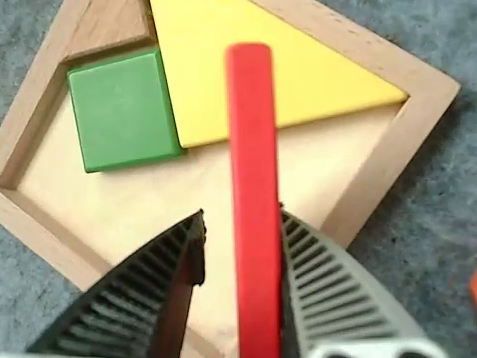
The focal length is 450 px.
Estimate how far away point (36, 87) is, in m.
0.158
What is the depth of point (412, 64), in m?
0.124
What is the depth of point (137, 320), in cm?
8.8
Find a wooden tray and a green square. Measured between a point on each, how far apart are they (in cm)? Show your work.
Wooden tray: at (83, 221), depth ≈ 16.3 cm
Green square: at (125, 123), depth ≈ 14.7 cm
Gap across the image ≈ 3.9 cm
Depth gap = 16.3 − 14.7 = 1.6 cm
Distance = √(gap across the image² + depth gap²) = √(3.9² + 1.6²) = 4.2 cm
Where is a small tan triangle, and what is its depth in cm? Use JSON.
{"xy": [116, 19], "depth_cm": 14.7}
